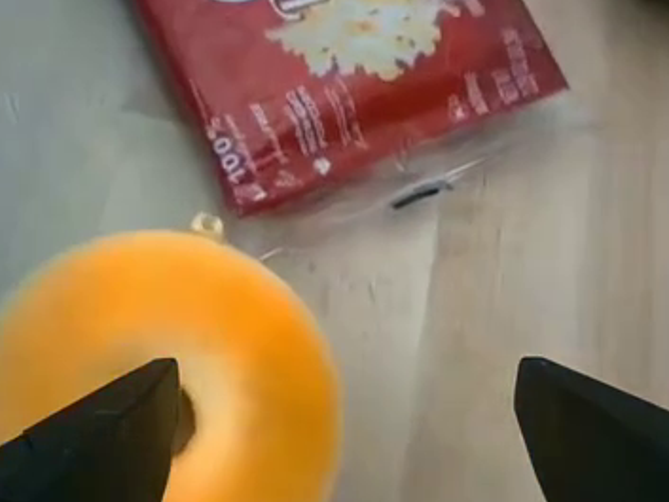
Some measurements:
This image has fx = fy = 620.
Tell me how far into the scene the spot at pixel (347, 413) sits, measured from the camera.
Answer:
16 cm
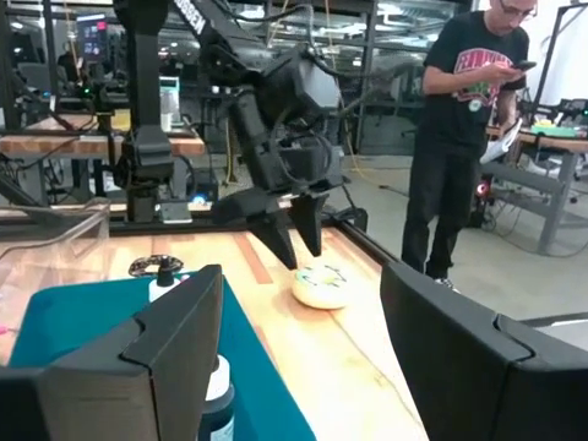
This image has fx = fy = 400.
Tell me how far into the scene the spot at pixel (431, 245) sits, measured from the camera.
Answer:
231 cm
